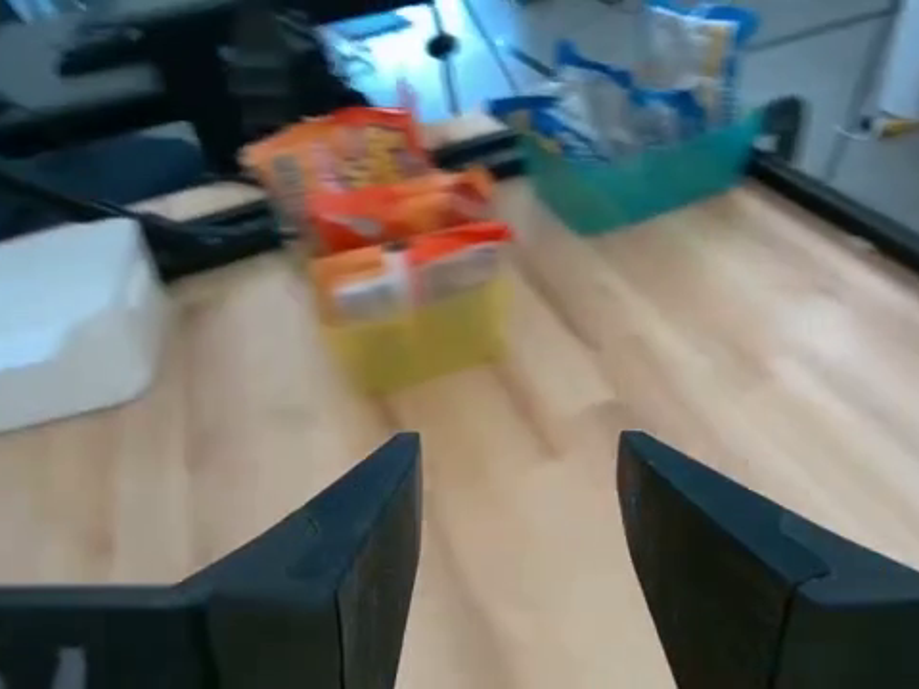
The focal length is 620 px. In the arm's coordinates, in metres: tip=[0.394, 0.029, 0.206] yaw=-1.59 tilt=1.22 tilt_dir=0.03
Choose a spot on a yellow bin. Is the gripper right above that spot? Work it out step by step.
Yellow bin: pixel (414, 326)
Spot straight below the gripper: below the picture
Error right in the picture ≈ -0.068 m
Error up in the picture ≈ 0.235 m
Picture right, in the arm's axes = (cos(yaw), sin(yaw)) = (cos(-1.59), sin(-1.59)) = (-0.019, -1.000)
Picture up, in the arm's axes = (-sin(yaw), cos(yaw)) = (1.000, -0.019)
Move = error right × picture right + error up × picture up = -0.068 × (-0.019, -1.000) + 0.235 × (1.000, -0.019) = (0.236, 0.064) m
New position = tip + move = (0.394, 0.029) + (0.236, 0.064) = (0.630, 0.093) m
Distance to move = √(0.236² + 0.064²) = 0.245 m
Lined up (within 0.02 m)? 0.245 ≥ 0.02, so no
